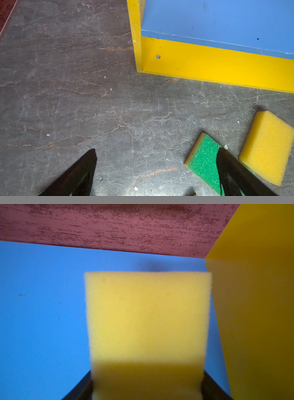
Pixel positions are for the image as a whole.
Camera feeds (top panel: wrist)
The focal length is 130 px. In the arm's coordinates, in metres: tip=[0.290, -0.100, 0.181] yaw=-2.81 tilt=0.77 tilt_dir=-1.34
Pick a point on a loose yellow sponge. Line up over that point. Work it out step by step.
Loose yellow sponge: pixel (266, 147)
Spot straight below the gripper: (147, 135)
Gap right in the picture: about 0.227 m
Gap up in the picture: about -0.020 m
Picture right, in the arm's axes = (cos(yaw), sin(yaw)) = (cos(-2.81), sin(-2.81)) = (-0.946, -0.326)
Picture up, in the arm's axes = (-sin(yaw), cos(yaw)) = (0.326, -0.946)
Move = gap right * picture right + gap up * picture up = 0.227 * (-0.946, -0.326) + (-0.020) * (0.326, -0.946) = (-0.221, -0.055) m
Goal = tip + move = (0.290, -0.100) + (-0.221, -0.055) = (0.069, -0.155) m
Distance to move = sqrt((-0.221)^2 + (-0.055)^2) = 0.228 m
Lined up to begin with (within 0.02 m)? 0.228 >= 0.02, so no
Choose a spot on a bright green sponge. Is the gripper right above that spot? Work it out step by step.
Bright green sponge: pixel (202, 158)
Spot straight below the gripper: (147, 135)
Gap right in the picture: about 0.101 m
Gap up in the picture: about -0.037 m
Picture right, in the arm's axes = (cos(yaw), sin(yaw)) = (cos(-2.81), sin(-2.81)) = (-0.946, -0.326)
Picture up, in the arm's axes = (-sin(yaw), cos(yaw)) = (0.326, -0.946)
Move = gap right * picture right + gap up * picture up = 0.101 * (-0.946, -0.326) + (-0.037) * (0.326, -0.946) = (-0.108, 0.002) m
Goal = tip + move = (0.290, -0.100) + (-0.108, 0.002) = (0.182, -0.098) m
Distance to move = sqrt((-0.108)^2 + 0.002^2) = 0.108 m
Lined up (within 0.02 m)? 0.108 >= 0.02, so no
